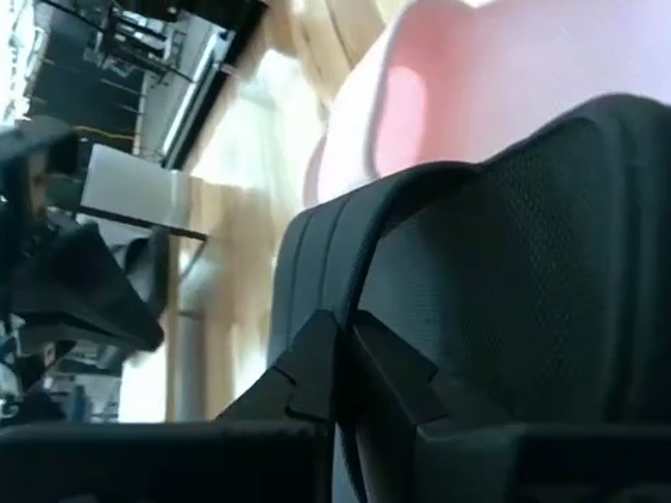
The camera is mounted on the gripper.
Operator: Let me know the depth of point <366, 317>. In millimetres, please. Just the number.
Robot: 100
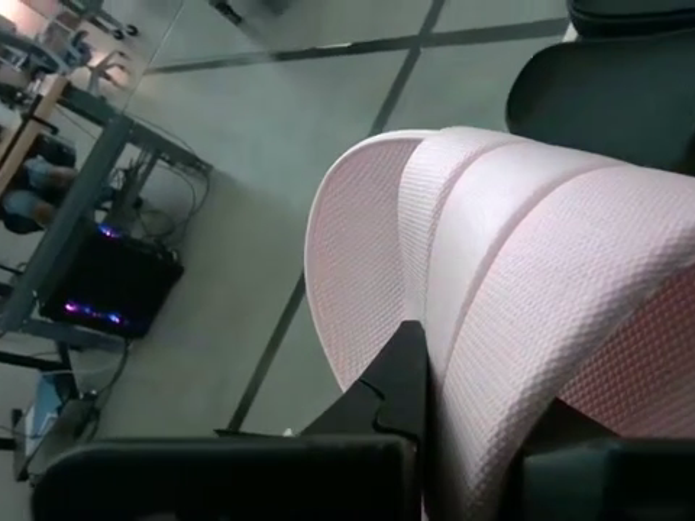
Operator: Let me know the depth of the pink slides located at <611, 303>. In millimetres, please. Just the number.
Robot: 61
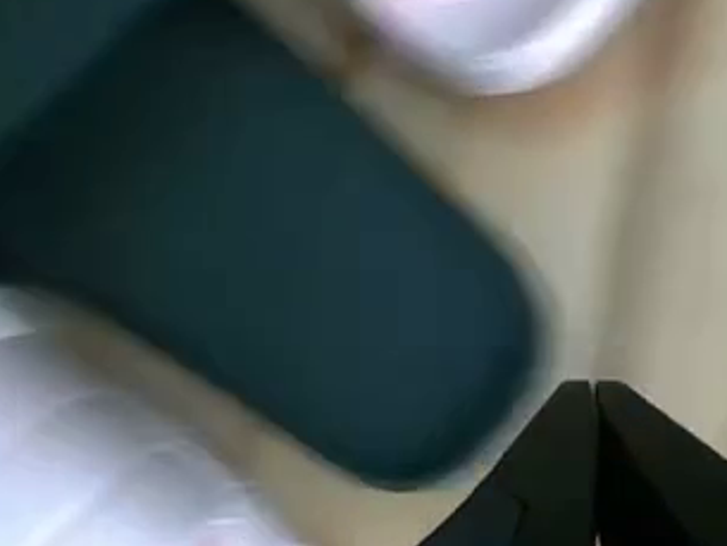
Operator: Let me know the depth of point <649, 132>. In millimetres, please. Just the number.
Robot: 224
